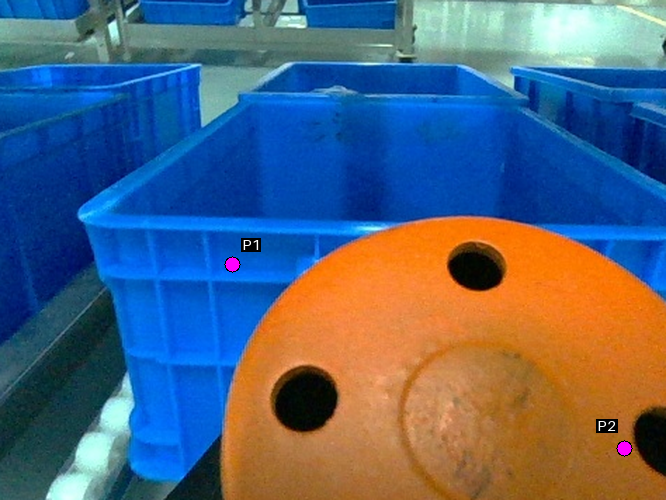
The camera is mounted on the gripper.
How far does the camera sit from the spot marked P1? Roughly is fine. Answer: 272 mm
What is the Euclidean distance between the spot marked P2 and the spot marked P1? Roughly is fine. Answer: 225 mm
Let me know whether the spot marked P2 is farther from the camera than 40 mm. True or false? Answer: true
